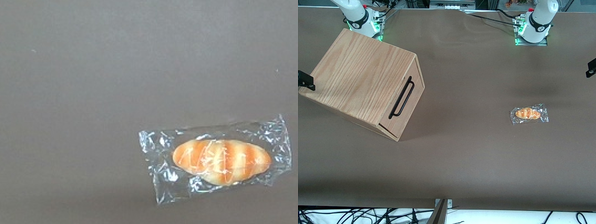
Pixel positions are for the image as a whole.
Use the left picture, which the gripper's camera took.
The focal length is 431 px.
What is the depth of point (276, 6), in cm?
57.5
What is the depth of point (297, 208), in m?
0.618
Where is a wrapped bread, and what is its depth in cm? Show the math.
Position in the image: (222, 159)
Edges: (174, 163), (272, 163)
Apparent size = 272 - 174 = 98 px
Physical size ~ 13.6 cm
Distance from the camera = focal length * physical size / apparent size = 431 * 13.6 / 98 = 59.8 cm
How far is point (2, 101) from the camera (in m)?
0.589
